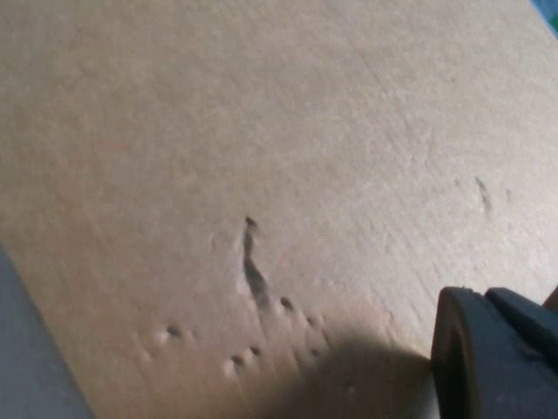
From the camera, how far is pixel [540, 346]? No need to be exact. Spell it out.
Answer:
nine centimetres
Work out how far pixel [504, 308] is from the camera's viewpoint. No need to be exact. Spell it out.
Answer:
eleven centimetres
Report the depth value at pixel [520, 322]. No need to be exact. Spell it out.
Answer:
ten centimetres
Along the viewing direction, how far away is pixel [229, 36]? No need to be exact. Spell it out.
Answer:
fifteen centimetres
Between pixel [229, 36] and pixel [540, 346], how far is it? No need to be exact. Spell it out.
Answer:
eleven centimetres
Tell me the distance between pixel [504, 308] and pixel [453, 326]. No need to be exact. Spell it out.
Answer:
one centimetre
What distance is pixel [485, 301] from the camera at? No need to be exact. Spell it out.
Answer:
eleven centimetres
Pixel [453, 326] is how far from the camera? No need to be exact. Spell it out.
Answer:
eleven centimetres
